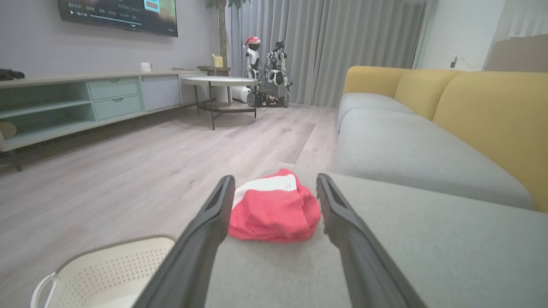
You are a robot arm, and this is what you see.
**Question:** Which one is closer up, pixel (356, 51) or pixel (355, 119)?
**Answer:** pixel (355, 119)

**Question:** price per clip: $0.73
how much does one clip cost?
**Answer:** one clip costs $0.73.

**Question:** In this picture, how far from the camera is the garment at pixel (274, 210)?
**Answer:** around 1.0 feet

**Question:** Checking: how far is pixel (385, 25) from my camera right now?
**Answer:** around 10.1 feet

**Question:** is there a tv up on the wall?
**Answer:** yes, there's a tv mounted on the wall at the upper left.

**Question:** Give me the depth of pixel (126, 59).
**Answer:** around 6.6 feet

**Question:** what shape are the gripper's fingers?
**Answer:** they're long and narrow, tapering toward the tips.

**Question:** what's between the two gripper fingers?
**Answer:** a crumpled red and white cloth

